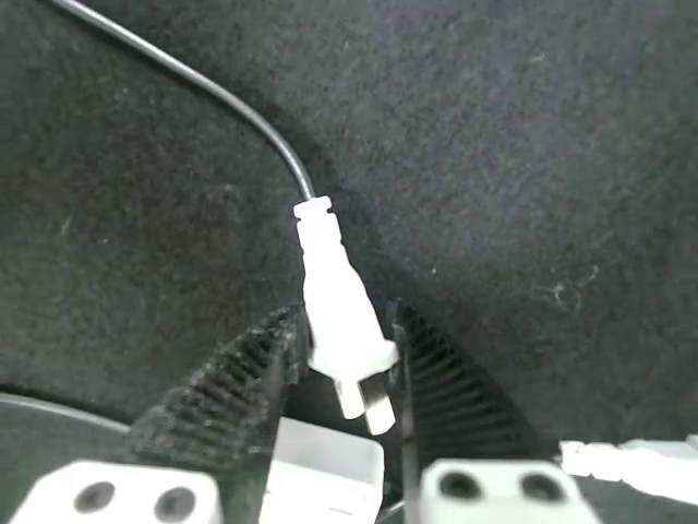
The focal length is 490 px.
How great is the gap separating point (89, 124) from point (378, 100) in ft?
0.211

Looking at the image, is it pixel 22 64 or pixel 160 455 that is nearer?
pixel 160 455

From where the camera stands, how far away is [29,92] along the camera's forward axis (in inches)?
4.27

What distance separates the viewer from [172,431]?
0.286 feet

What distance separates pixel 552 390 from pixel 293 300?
7.3cm

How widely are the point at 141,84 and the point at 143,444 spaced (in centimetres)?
7.3

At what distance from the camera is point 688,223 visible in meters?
0.115

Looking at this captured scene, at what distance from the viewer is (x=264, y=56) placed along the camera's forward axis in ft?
0.343

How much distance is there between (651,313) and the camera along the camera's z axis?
0.123 metres

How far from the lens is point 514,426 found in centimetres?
9.0

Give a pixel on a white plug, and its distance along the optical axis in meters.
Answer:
(325, 263), 0.112 meters

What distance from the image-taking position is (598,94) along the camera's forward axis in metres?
0.105

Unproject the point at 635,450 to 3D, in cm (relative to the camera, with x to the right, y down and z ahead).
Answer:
(7.5, 5.0, 12.7)

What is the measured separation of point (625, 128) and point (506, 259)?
38 mm

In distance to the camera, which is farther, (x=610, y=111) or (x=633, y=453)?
(x=633, y=453)

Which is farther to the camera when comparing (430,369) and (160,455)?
(430,369)

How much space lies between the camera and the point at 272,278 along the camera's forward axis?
4.84 inches

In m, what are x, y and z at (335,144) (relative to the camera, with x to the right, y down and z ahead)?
(-0.002, -0.025, 0.111)
